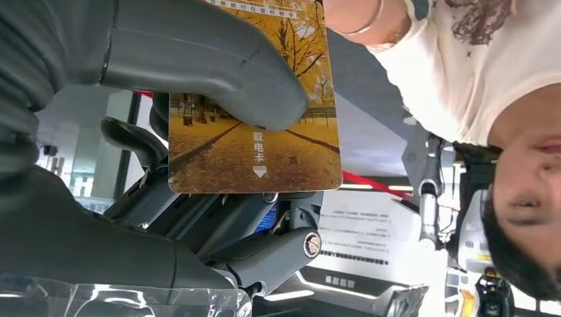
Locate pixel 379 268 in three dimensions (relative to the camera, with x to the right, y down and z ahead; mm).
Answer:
(1622, 1809, 5937)

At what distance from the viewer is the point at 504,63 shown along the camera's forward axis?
1.848ft

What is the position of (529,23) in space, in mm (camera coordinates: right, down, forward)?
(377, -204, 544)

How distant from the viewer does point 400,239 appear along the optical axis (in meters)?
5.922

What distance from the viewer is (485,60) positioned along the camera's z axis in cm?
57.9

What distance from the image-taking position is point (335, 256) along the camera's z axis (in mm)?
6313

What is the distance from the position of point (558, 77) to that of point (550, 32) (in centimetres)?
6.7

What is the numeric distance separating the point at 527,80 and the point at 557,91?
0.043 m

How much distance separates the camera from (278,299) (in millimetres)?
5710

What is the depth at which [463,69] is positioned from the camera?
59.6cm

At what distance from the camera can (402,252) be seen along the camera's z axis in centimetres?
584.5

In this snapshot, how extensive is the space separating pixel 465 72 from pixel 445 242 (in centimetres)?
136.4

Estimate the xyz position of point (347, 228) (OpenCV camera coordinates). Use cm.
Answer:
(117.7, 122.7, 635.6)

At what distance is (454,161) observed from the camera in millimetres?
1893

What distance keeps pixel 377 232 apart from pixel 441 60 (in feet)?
19.175

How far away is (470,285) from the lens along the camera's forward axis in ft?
5.280

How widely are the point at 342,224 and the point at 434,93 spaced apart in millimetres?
5993
